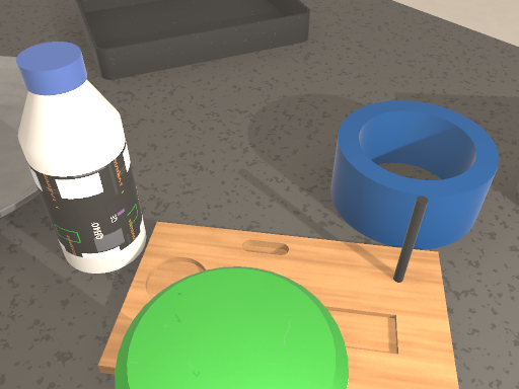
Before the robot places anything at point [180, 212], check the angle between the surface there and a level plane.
0°
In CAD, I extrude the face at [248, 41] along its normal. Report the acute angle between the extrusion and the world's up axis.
90°
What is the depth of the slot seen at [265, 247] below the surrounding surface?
0.6cm
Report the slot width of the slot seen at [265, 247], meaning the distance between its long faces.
1.0cm
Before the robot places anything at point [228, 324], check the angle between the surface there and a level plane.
0°
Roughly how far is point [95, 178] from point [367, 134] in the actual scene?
19.4cm
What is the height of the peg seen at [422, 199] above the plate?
6.5cm
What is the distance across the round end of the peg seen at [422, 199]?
0.6cm
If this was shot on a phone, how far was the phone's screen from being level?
47°
